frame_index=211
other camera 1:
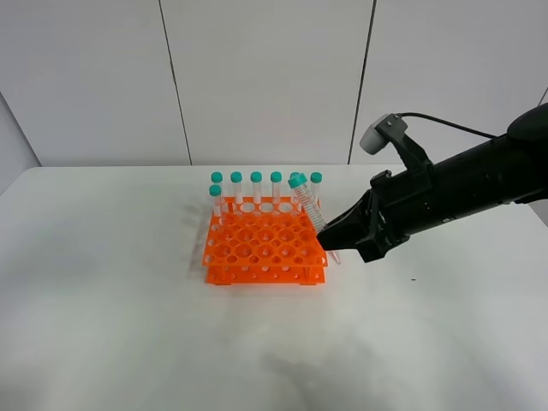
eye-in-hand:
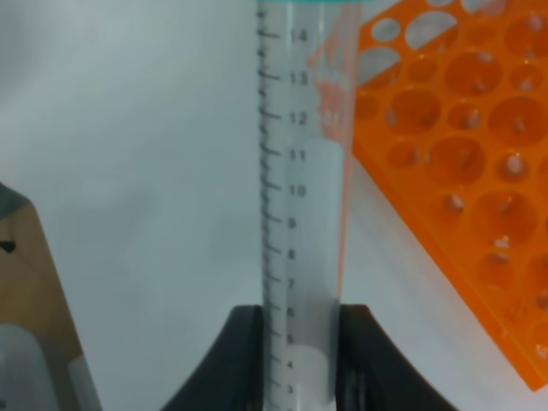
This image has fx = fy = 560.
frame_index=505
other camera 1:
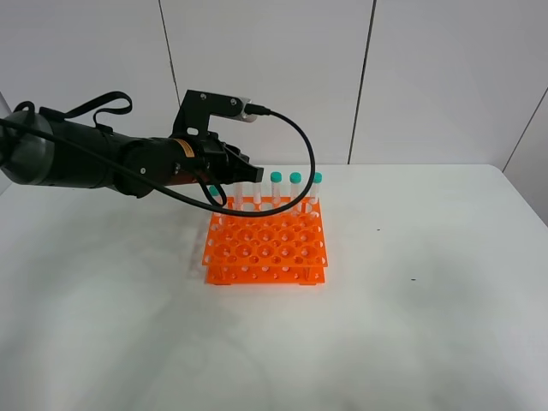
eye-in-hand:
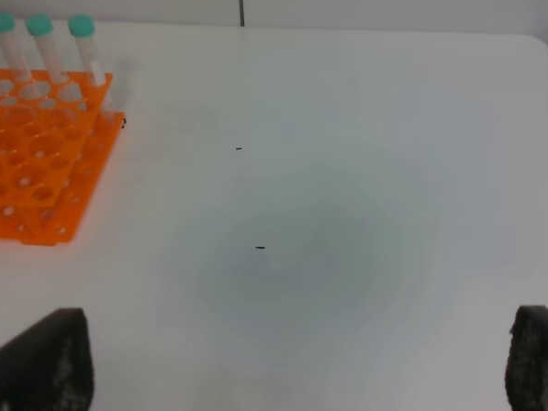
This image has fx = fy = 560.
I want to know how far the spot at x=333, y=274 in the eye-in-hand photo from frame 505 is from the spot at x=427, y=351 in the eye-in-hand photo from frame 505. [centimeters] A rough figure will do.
About 9 cm, straight-line.
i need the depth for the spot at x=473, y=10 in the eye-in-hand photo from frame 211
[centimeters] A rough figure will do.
32 cm from the camera.
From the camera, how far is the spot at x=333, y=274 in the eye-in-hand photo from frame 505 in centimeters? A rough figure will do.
Its depth is about 44 cm.
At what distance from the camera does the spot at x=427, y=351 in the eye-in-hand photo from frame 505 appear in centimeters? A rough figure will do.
It's about 40 cm away.
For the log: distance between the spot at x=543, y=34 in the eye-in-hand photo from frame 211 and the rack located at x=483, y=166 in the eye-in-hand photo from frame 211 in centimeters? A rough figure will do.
About 8 cm.
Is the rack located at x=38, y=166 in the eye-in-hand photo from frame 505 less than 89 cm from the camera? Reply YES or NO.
YES
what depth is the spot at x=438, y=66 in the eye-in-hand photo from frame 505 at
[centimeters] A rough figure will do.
The spot at x=438, y=66 in the eye-in-hand photo from frame 505 sits about 63 cm away.
